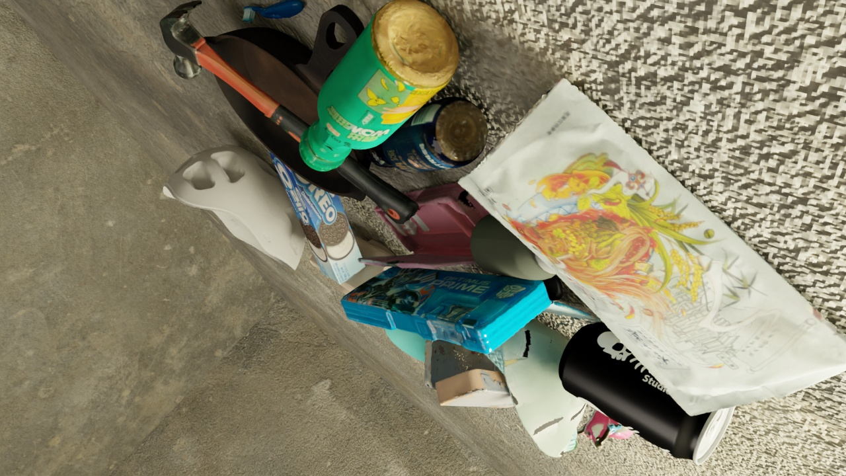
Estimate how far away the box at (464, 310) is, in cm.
65.0
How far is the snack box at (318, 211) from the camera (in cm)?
89.0
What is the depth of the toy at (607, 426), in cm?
83.1
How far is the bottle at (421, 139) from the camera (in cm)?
53.6
